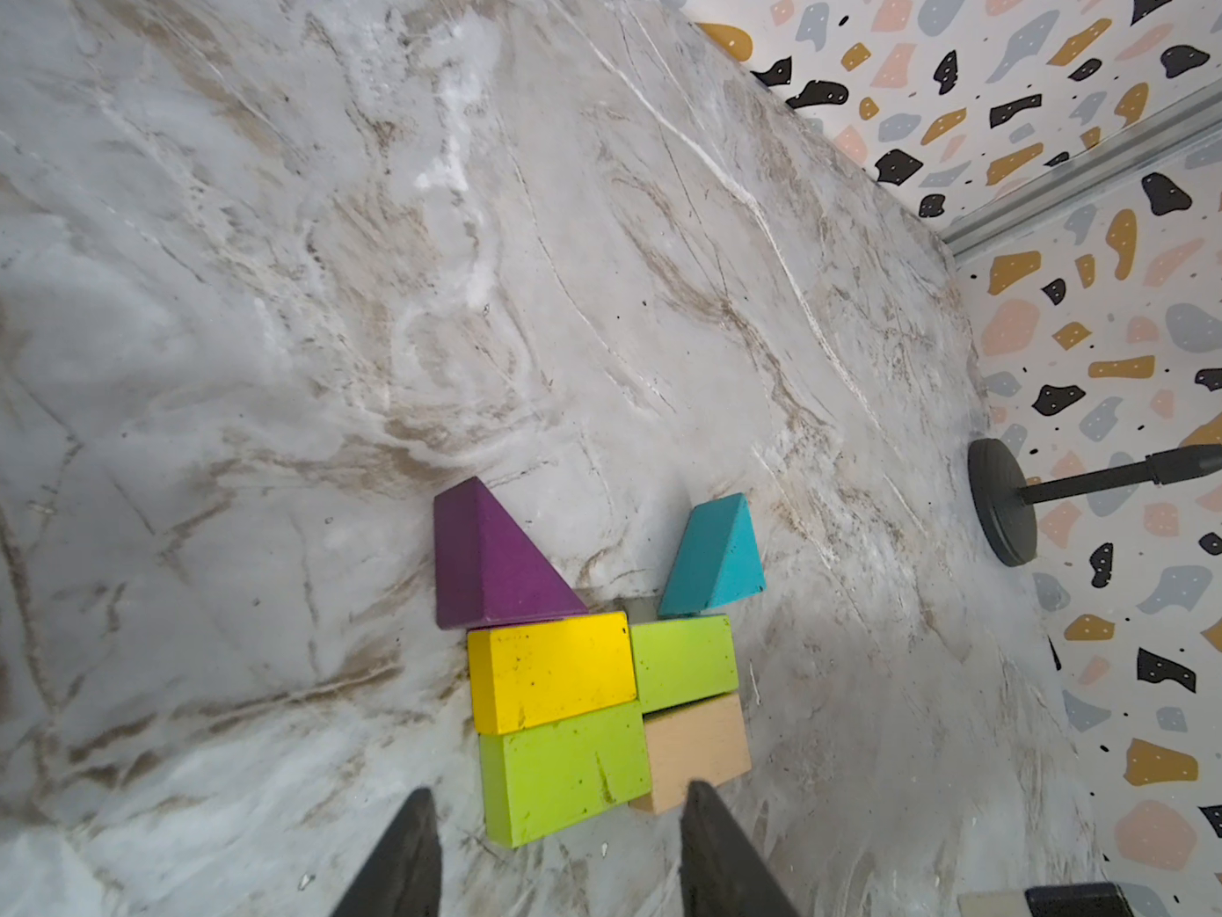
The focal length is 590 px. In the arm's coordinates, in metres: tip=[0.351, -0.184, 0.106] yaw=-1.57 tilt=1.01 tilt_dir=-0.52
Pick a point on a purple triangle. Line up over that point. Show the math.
Purple triangle: at (501, 585)
Going straight down, the gripper lands at: (349, 774)
Gap right in the picture ≈ 0.027 m
Gap up in the picture ≈ 0.048 m
Picture right, in the arm's axes = (cos(yaw), sin(yaw)) = (cos(-1.57), sin(-1.57)) = (0.001, -1.000)
Picture up, in the arm's axes = (-sin(yaw), cos(yaw)) = (1.000, 0.001)
Move = gap right × picture right + gap up × picture up = 0.027 × (0.001, -1.000) + 0.048 × (1.000, 0.001) = (0.048, -0.027) m
Target = tip + move = (0.351, -0.184) + (0.048, -0.027) = (0.399, -0.211) m
Distance to move = √(0.048² + (-0.027)²) = 0.055 m
Already lined up (within 0.02 m)? 0.055 ≥ 0.02, so no
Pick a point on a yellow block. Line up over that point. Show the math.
Yellow block: at (548, 673)
Going straight down, the gripper lands at: (349, 774)
Gap right in the picture ≈ 0.056 m
Gap up in the picture ≈ 0.026 m
Picture right, in the arm's axes = (cos(yaw), sin(yaw)) = (cos(-1.57), sin(-1.57)) = (0.001, -1.000)
Picture up, in the arm's axes = (-sin(yaw), cos(yaw)) = (1.000, 0.001)
Move = gap right × picture right + gap up × picture up = 0.056 × (0.001, -1.000) + 0.026 × (1.000, 0.001) = (0.026, -0.056) m
Target = tip + move = (0.351, -0.184) + (0.026, -0.056) = (0.377, -0.240) m
Distance to move = √(0.026² + (-0.056)²) = 0.062 m
Already lined up (within 0.02 m)? 0.062 ≥ 0.02, so no
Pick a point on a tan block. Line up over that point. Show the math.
Tan block: at (694, 738)
Going straight down, the gripper lands at: (349, 774)
Gap right in the picture ≈ 0.129 m
Gap up in the picture ≈ 0.006 m
Picture right, in the arm's axes = (cos(yaw), sin(yaw)) = (cos(-1.57), sin(-1.57)) = (0.001, -1.000)
Picture up, in the arm's axes = (-sin(yaw), cos(yaw)) = (1.000, 0.001)
Move = gap right × picture right + gap up × picture up = 0.129 × (0.001, -1.000) + 0.006 × (1.000, 0.001) = (0.006, -0.129) m
Target = tip + move = (0.351, -0.184) + (0.006, -0.129) = (0.357, -0.313) m
Distance to move = √(0.006² + (-0.129)²) = 0.129 m
Already lined up (within 0.02 m)? 0.129 ≥ 0.02, so no
